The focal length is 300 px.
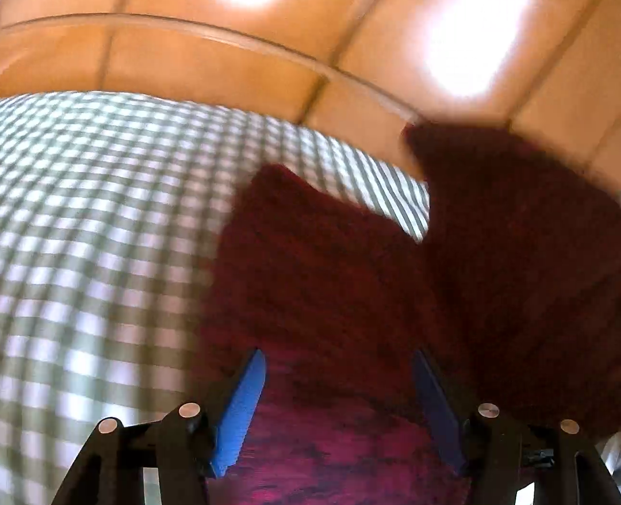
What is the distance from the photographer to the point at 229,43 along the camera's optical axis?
344 millimetres

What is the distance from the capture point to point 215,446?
0.208ft

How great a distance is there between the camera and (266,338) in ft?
0.642

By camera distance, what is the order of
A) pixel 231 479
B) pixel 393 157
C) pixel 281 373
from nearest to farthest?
pixel 231 479 < pixel 281 373 < pixel 393 157

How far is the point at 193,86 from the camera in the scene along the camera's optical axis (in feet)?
1.250

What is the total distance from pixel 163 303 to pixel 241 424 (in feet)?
0.437

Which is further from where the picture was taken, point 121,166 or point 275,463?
point 121,166

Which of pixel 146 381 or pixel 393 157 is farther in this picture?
pixel 393 157

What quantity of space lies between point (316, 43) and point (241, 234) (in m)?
0.323

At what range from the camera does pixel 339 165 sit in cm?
43.9

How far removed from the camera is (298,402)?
168 millimetres

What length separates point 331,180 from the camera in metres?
0.397

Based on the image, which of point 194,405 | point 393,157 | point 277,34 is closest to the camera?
point 194,405

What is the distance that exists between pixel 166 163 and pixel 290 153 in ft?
0.569

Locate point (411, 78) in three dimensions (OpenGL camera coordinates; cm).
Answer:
(16.5, 30.4, -42.5)

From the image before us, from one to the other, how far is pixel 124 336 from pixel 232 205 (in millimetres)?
171

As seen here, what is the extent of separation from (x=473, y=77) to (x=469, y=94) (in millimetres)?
37

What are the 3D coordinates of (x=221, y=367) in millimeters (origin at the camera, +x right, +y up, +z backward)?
(-58, -71, -171)

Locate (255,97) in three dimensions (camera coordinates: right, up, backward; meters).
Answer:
(-0.091, 0.244, -0.416)

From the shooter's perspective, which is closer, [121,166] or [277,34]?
[121,166]

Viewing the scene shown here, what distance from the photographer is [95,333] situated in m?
0.147

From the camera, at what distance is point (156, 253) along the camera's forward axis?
0.212 metres

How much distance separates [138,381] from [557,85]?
83.9 centimetres
